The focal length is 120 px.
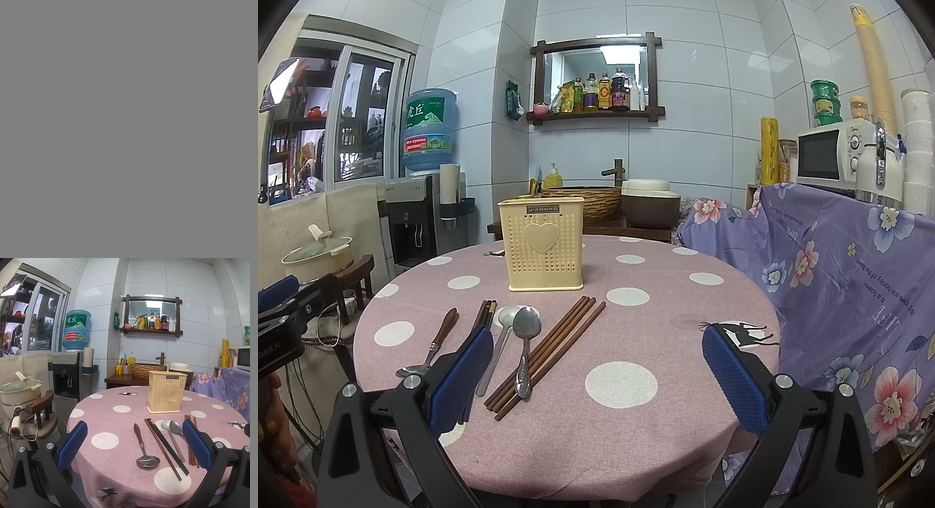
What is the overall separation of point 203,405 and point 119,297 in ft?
4.754

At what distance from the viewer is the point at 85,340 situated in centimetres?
103.4

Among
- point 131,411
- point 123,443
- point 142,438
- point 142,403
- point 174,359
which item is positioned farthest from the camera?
point 174,359

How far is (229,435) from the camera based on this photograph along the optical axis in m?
0.234

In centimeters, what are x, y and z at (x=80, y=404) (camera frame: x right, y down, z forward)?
(-19.6, 9.3, 48.6)

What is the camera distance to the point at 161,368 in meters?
1.051

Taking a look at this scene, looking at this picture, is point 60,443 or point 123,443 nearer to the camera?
point 60,443

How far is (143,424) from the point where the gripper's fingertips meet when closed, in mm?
247

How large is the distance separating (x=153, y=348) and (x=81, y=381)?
928mm

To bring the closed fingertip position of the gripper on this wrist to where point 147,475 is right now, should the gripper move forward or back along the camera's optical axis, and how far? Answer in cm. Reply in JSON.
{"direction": "forward", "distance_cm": 3.7}

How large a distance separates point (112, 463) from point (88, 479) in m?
0.071

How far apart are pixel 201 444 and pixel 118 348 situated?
145.8cm

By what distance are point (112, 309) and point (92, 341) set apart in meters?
0.404

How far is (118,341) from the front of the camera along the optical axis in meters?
1.412

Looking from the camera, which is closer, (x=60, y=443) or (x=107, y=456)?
(x=60, y=443)

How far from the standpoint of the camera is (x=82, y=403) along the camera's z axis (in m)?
0.506

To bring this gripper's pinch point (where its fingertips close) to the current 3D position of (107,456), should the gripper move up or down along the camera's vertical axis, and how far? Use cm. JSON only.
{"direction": "down", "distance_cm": 11.8}

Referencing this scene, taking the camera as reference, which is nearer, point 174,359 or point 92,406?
point 92,406

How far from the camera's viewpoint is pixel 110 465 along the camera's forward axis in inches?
7.53

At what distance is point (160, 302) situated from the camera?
4.093ft

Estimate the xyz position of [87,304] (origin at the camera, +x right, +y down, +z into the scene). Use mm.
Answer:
(-438, -890, 1074)

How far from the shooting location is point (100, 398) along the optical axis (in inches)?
22.73

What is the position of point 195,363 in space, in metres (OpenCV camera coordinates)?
(0.891, -0.255, 1.297)

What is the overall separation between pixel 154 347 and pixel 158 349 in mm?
55

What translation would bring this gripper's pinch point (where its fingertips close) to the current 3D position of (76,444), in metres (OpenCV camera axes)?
(-0.052, 0.011, -0.047)

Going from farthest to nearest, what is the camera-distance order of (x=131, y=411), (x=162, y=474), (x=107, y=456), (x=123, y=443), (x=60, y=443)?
1. (x=131, y=411)
2. (x=123, y=443)
3. (x=107, y=456)
4. (x=162, y=474)
5. (x=60, y=443)

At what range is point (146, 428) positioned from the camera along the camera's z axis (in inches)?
13.01
